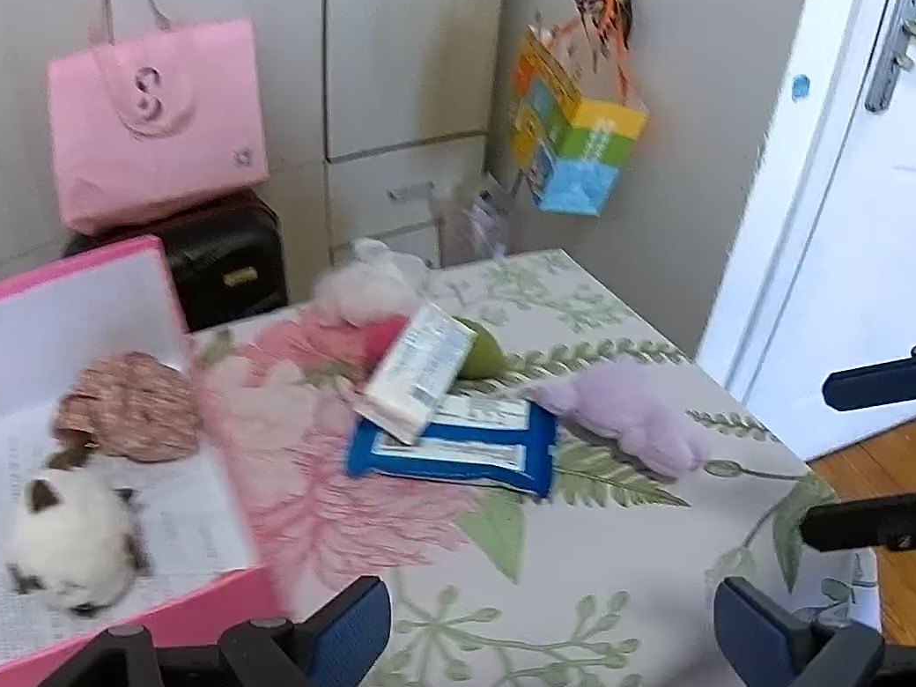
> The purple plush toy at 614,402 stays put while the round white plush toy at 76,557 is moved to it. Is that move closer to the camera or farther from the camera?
Farther
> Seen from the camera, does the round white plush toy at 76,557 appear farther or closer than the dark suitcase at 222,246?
Closer
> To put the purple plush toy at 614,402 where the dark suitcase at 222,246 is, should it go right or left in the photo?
Left
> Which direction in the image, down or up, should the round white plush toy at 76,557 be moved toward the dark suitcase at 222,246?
Up
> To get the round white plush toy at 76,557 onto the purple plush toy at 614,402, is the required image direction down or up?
Up
